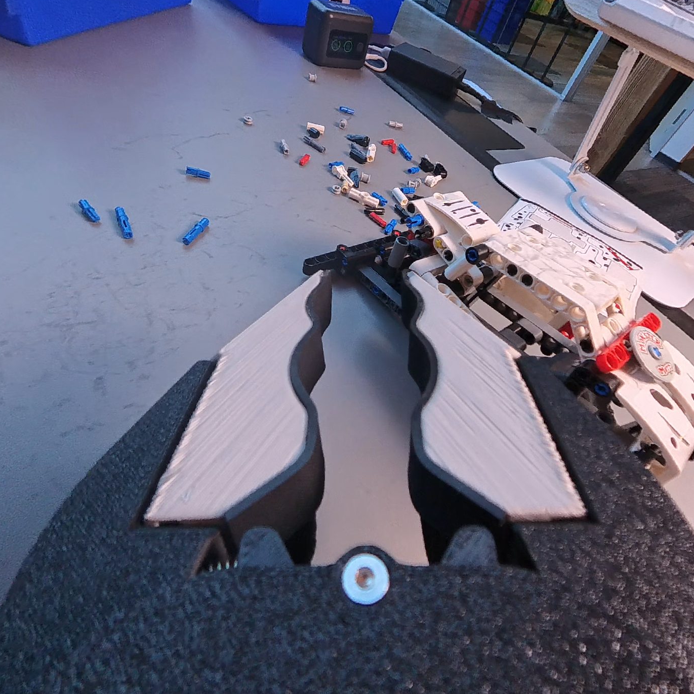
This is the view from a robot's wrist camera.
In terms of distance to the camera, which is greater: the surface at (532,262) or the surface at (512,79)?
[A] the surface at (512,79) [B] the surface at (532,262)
[A] the surface at (512,79)

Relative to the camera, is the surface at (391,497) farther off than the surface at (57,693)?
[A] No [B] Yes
[B] Yes

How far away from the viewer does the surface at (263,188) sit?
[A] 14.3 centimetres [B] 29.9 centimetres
[B] 29.9 centimetres

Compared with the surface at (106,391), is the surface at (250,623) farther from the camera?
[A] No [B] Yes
[A] No

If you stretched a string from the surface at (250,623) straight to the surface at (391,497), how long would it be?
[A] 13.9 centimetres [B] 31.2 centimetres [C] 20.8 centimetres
[A] 13.9 centimetres

